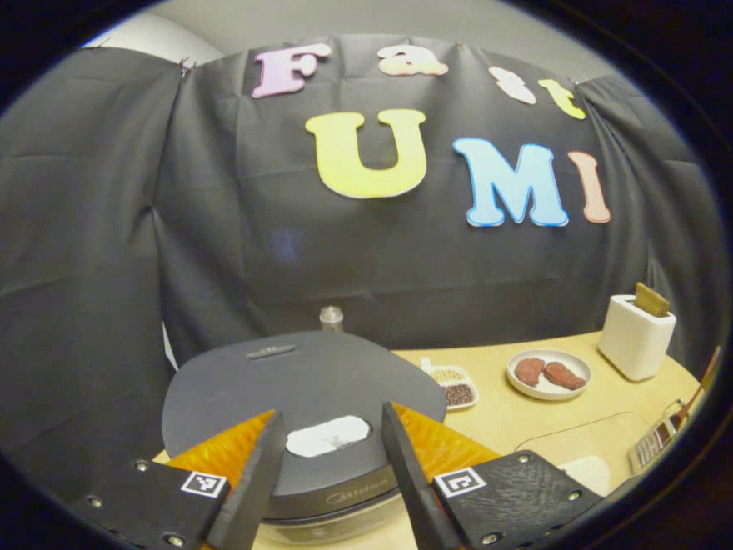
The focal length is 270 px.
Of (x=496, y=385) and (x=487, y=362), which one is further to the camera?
(x=487, y=362)

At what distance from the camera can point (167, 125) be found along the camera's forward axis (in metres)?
0.65

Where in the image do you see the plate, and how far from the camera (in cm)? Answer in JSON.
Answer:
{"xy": [550, 372], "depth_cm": 44.2}

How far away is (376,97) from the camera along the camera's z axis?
2.216 ft

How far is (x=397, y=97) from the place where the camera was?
67.5 centimetres

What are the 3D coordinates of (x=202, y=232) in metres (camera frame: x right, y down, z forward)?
(-0.494, -0.155, 0.693)

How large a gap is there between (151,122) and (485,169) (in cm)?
117.9

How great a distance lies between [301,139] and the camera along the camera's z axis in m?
0.68

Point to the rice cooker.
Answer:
(299, 385)

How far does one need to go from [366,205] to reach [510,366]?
0.58 metres

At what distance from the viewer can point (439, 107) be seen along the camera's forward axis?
675mm

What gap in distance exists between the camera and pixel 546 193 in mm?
687

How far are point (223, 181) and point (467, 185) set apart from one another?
72.8cm

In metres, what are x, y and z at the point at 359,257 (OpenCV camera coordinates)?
(-0.019, -0.056, 0.729)

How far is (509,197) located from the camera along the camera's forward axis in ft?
2.31

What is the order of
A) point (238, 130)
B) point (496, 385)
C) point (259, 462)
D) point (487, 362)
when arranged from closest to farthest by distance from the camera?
point (259, 462)
point (496, 385)
point (487, 362)
point (238, 130)

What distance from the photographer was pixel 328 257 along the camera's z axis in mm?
726

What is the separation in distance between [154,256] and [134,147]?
0.47 meters

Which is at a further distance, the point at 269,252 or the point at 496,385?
the point at 269,252
